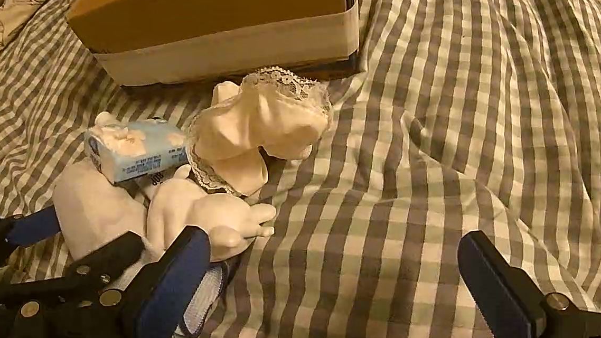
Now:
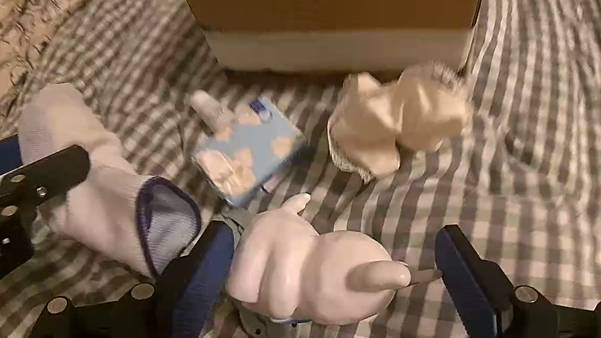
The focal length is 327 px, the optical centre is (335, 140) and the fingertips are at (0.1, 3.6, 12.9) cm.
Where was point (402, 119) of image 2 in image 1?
[248, 132]
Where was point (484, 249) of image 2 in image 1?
[357, 268]
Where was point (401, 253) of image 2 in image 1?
[268, 274]
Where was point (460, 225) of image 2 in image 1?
[329, 241]
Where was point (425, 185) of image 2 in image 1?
[303, 194]
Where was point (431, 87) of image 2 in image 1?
[272, 95]
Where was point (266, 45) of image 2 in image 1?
[147, 59]
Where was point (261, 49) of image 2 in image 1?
[143, 64]
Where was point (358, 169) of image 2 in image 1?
[225, 187]
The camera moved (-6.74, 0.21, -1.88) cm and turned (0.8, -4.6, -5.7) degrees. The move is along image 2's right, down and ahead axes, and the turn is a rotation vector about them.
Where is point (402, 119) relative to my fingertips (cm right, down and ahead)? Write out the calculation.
In image 1: (248, 132)
Lens distortion: small
Without the rotation = (248, 132) rotated by (-0.8, 4.6, 5.7) degrees = (277, 130)
Disparity in x = 277 - 402 = -125 px
Pixels from centre = 277 - 335 = -58 px
Depth = (focal length · move right - pixels from centre · move ahead) / disparity = (327 · (-6.74) - (-58) · (-1.88)) / (-125) = (-2203.98 - 109.04) / (-125) = -2313.02 / (-125) = 18.5 cm
Right of the camera = (x - centre x) · depth / focal length = (402 - 335) · 18.5 / 327 = 3.8 cm
Down from the camera = (y - centre y) · depth / focal length = (119 - 140) · 18.5 / 327 = -1.2 cm
Offset = (right, down, depth) - fingertips = (3.8, -1.2, 18.5) - (0.1, 3.6, 12.9) = (3.7, -4.8, 5.6) cm
Is that point where the fingertips would close? no
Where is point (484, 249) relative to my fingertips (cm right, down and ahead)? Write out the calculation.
In image 1: (357, 268)
Lens distortion: too large to triangulate
Depth ≈ 16.2 cm
Right of the camera ≈ 8.3 cm
Down from the camera ≈ 6.1 cm
Offset = (right, down, depth) - fingertips = (8.3, 6.1, 16.2) - (0.1, 3.6, 12.9) = (8.2, 2.5, 3.3) cm
Is that point where the fingertips would close? no
